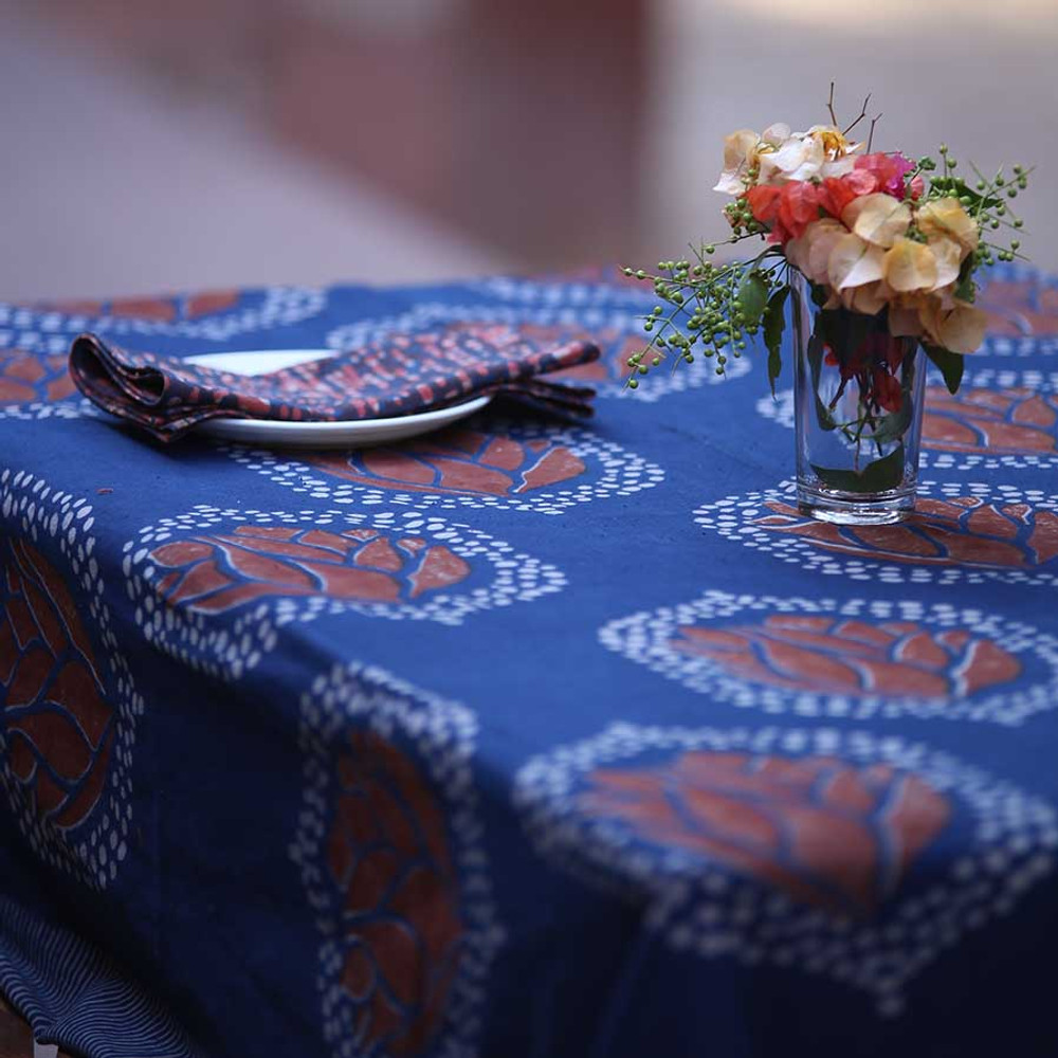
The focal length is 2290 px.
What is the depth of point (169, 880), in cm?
126.1
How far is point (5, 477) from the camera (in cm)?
143.0
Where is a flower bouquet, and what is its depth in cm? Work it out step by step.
Location: (842, 297)
Edges: (833, 91), (833, 520)
Size in pixels = 520 - 91 = 429 px
True size ≈ 24.0 cm
Depth = focal length × true size / size in pixels = 2290 × 24.0 / 429 = 128.1 cm
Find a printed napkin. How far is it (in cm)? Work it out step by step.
Location: (336, 379)
Edges: (78, 387), (595, 358)
Size in pixels = √((595 - 78)² + (387 - 358)²) = 518 px
True size ≈ 34.1 cm
Depth = focal length × true size / size in pixels = 2290 × 34.1 / 518 = 150.8 cm
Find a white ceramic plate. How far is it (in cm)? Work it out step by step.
Location: (316, 430)
Edges: (187, 362), (484, 406)
Size in pixels = √((484 - 187)² + (406 - 362)²) = 300 px
True size ≈ 19.0 cm
Depth = focal length × true size / size in pixels = 2290 × 19.0 / 300 = 145.0 cm
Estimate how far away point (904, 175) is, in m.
1.261
